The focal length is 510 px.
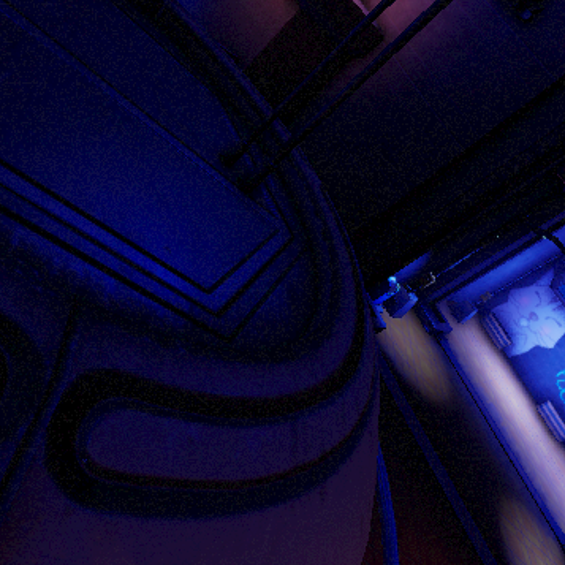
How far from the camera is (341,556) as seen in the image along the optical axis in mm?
2342

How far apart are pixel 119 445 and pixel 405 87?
1553 cm

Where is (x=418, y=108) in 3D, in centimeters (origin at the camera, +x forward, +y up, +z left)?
(1484, 486, -378)

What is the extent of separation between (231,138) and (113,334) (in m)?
2.40

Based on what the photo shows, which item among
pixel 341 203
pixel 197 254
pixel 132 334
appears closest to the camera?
pixel 132 334

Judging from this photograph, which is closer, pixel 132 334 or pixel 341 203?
pixel 132 334

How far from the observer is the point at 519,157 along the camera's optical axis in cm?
1385

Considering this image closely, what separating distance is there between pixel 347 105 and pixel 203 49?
1301 cm

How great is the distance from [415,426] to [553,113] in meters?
9.35

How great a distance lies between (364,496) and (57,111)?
2.42 meters

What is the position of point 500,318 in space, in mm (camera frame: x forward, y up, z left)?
(32835, -2391, -13669)

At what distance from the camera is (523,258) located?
92.1ft

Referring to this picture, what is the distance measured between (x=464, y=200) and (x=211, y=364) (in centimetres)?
1496

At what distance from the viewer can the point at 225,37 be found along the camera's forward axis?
15.1 meters

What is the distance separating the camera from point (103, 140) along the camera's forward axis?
2330mm

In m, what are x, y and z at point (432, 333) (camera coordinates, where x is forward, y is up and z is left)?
(22.53, -2.27, -6.51)

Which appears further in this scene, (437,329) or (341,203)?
(437,329)

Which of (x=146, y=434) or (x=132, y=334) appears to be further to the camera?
(x=132, y=334)

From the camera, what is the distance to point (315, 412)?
2081 mm

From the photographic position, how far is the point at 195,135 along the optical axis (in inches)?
124

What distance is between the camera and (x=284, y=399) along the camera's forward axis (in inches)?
77.3

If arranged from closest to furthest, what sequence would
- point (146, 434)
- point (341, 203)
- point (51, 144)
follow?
point (146, 434), point (51, 144), point (341, 203)

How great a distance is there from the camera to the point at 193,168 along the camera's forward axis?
2.86 meters
